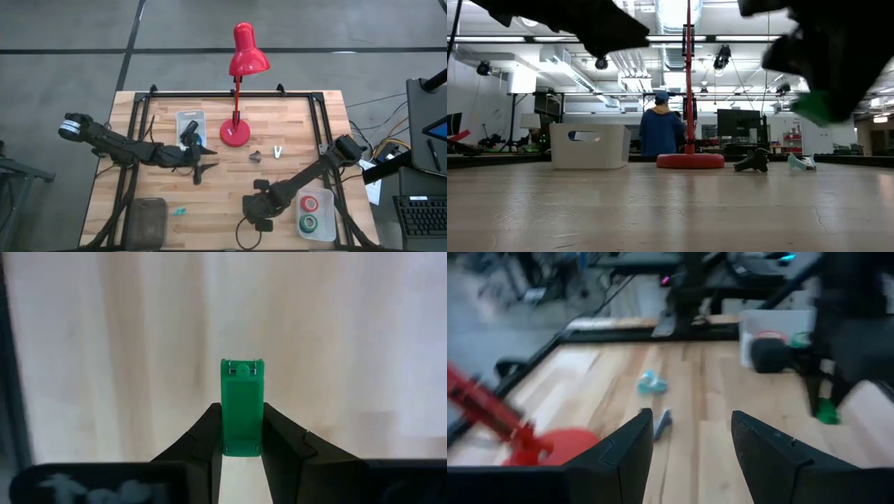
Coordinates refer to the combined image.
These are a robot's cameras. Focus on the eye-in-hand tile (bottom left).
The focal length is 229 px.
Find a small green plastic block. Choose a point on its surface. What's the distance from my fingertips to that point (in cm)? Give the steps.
Where the fingertips would meet: pixel (244, 415), depth ≈ 10.9 cm
Small green plastic block: pixel (242, 407), depth ≈ 9.1 cm
Ahead = object depth − fingertip depth = 9.1 − 10.9 = -1.8 cm
Right of the fingertips ≈ -0.3 cm
Down from the fingertips ≈ -0.6 cm
Total distance = √(ahead² + right² + down²) = √((-1.8)² + (-0.3)² + (-0.6)²) = 1.9 cm
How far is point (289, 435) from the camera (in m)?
0.076
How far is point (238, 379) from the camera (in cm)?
8.9
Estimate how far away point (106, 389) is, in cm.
16.9
